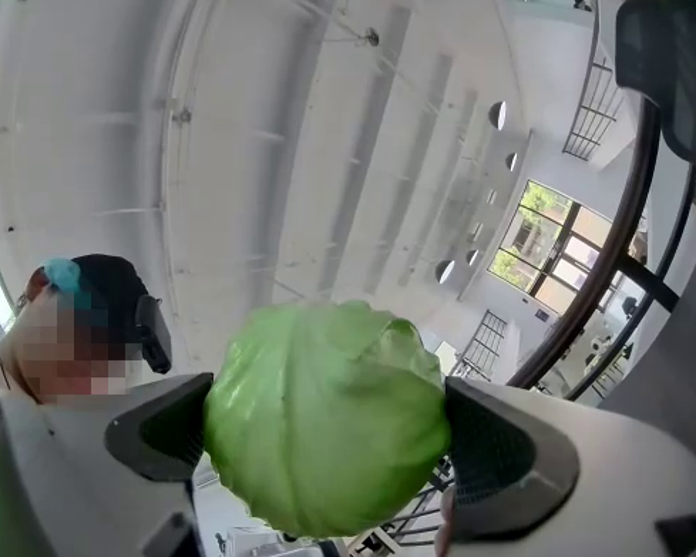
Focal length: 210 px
Question: How far into the scene is the surface at (x=319, y=91), counting from the camera (feet)? Reply in plain English.
Answer: Around 7 ft.

Question: How far away from the viewer does the surface at (x=379, y=175) sit (feet)? Reply in plain English.
Answer: That's 11 ft.

Question: Is the surface at (x=195, y=291) less than 3 ft from the camera? (Y/N)
Answer: N.

Question: Depth comparison between the surface at (x=309, y=250) and the surface at (x=222, y=211): which is farther? Reply in plain English.
Answer: The surface at (x=309, y=250) is more distant.

